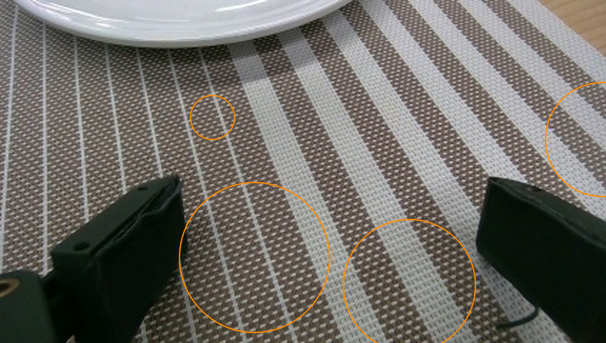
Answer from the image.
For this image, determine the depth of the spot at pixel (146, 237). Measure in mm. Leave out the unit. 67
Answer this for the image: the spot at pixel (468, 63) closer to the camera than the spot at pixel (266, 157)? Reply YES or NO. NO
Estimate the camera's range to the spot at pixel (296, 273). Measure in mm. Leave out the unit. 92
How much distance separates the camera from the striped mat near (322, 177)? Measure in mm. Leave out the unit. 107
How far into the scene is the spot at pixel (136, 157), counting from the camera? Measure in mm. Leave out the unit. 111
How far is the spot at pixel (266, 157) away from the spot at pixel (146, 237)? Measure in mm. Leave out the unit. 52
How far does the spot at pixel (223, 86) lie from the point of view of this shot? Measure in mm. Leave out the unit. 126
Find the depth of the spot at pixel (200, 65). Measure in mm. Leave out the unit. 132
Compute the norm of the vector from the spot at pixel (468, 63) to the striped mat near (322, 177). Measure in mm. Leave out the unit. 84
